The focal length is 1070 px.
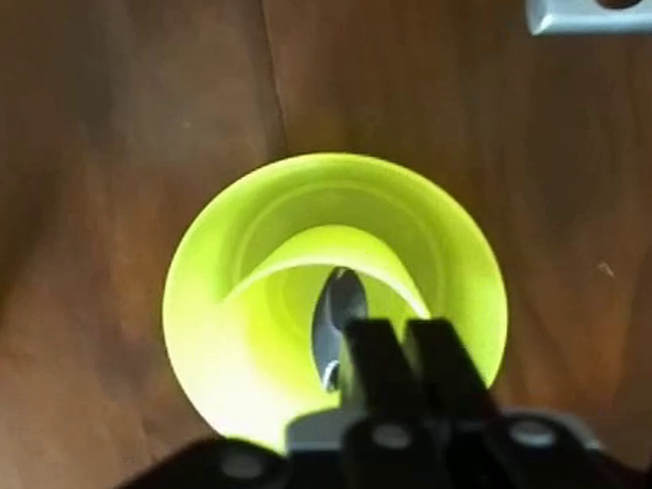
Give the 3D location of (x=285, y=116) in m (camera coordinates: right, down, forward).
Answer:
(-0.016, -0.048, 0.403)

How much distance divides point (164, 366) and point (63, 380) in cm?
4.5

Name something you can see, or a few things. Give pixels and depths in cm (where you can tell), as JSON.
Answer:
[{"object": "spoon", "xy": [341, 301]}, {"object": "yellow bowl", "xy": [443, 243], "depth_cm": 37.7}]

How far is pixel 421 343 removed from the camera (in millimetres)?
160

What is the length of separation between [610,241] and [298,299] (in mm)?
118

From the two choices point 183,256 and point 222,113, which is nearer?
point 183,256

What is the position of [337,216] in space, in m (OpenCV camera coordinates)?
(0.003, -0.010, 0.381)

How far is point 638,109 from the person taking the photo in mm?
396

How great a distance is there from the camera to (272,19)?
1.294 ft

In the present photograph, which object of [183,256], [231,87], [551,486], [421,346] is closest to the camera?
[551,486]

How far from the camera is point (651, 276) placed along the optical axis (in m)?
0.412

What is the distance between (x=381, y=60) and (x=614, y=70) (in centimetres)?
8.2

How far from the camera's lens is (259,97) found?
1.318ft

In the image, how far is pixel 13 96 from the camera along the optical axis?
1.335 ft

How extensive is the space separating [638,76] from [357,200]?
0.357 feet

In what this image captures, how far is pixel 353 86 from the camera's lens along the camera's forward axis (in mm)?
399

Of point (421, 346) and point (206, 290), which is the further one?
point (206, 290)

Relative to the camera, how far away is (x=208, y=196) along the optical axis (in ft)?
1.354
